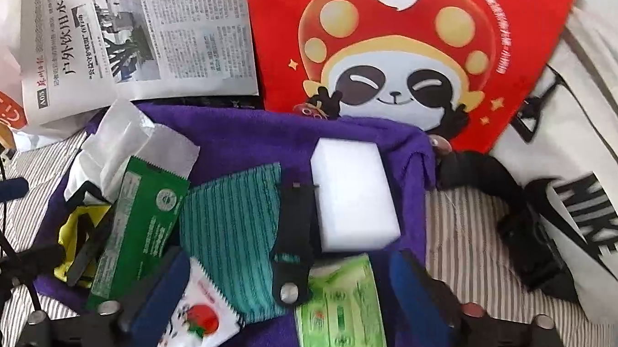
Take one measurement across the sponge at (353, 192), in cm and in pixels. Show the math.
Real size ≈ 5.5 cm
Edge pixels: (316, 198), (389, 188)
Apparent size = √((389 − 316)² + (198 − 188)²) = 74 px
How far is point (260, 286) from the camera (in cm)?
16.5
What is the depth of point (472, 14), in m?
0.132
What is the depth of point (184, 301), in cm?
15.9
